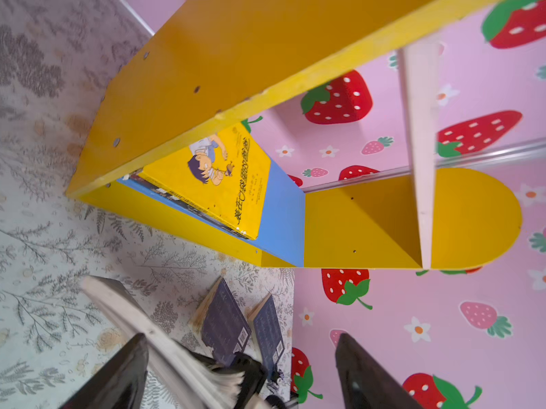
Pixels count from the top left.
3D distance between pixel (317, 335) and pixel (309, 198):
48 cm.
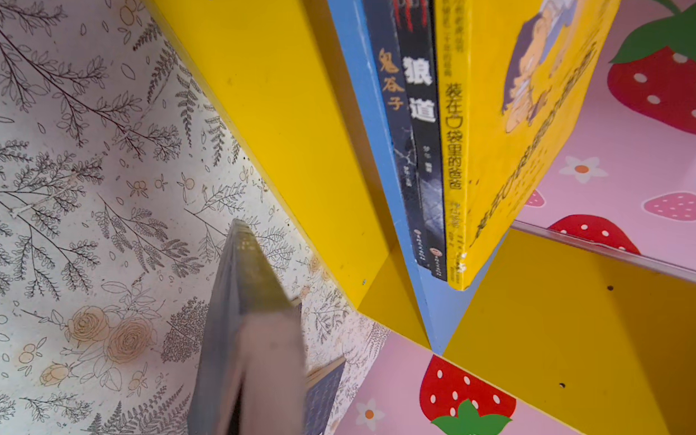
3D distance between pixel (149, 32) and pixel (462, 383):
79 cm.
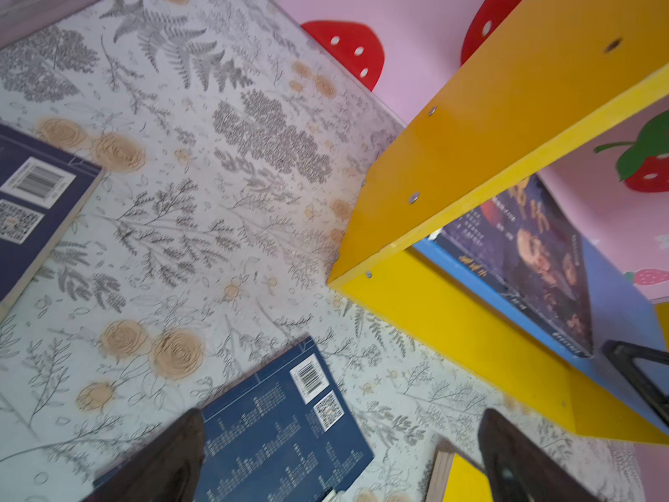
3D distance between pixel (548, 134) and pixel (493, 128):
5 cm.
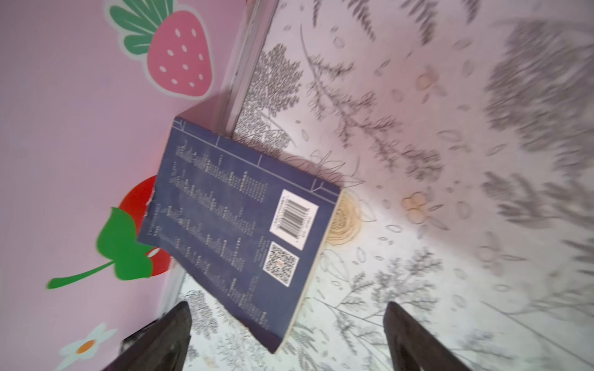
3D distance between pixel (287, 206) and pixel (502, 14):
15 cm.
